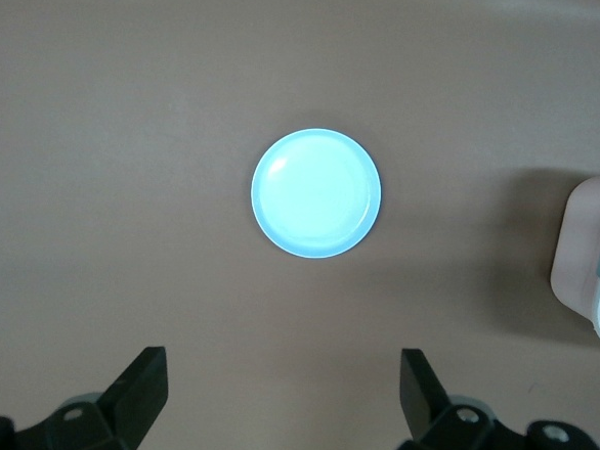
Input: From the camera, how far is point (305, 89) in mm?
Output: 571
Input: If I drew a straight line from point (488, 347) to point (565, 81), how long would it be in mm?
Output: 411
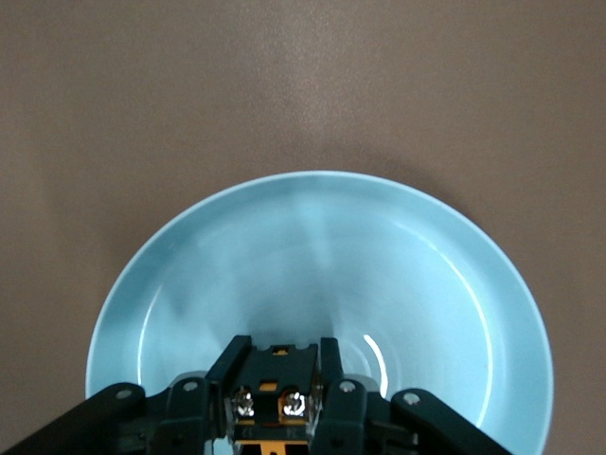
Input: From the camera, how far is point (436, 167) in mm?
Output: 152
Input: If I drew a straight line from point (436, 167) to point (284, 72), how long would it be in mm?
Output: 73
